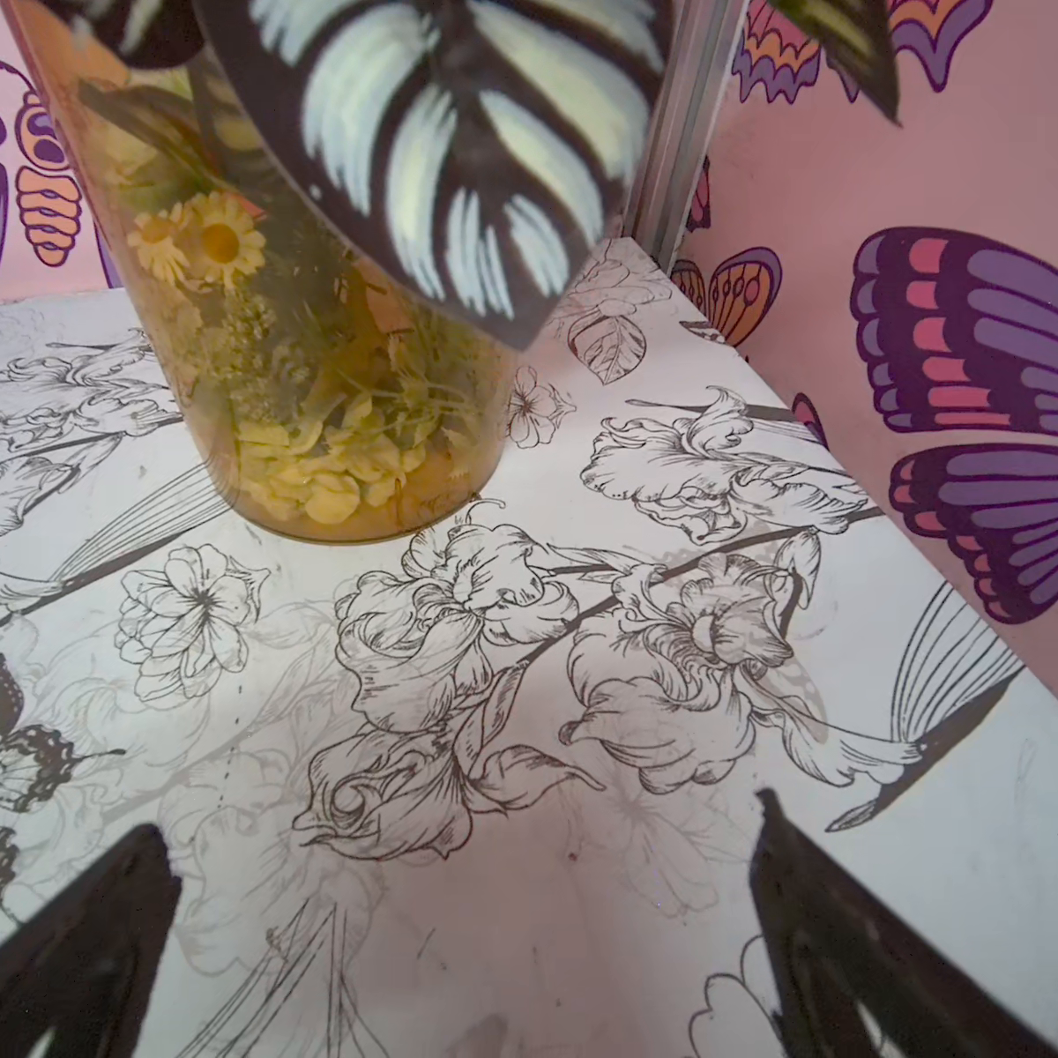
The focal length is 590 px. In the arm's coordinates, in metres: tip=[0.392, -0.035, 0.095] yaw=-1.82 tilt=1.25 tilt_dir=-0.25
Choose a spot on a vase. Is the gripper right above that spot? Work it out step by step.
Vase: pixel (340, 394)
Where the gripper would land: (458, 973)
Error right in the picture ≈ -0.042 m
Error up in the picture ≈ 0.140 m
Picture right, in the arm's axes = (cos(yaw), sin(yaw)) = (cos(-1.82), sin(-1.82)) = (-0.247, -0.969)
Picture up, in the arm's axes = (-sin(yaw), cos(yaw)) = (0.969, -0.247)
Move = error right * picture right + error up * picture up = -0.042 * (-0.247, -0.969) + 0.140 * (0.969, -0.247) = (0.146, 0.006) m
New position = tip + move = (0.392, -0.035) + (0.146, 0.006) = (0.538, -0.029) m
Distance to move = sqrt(0.146^2 + 0.006^2) = 0.146 m
Lined up (within 0.02 m)? 0.146 >= 0.02, so no
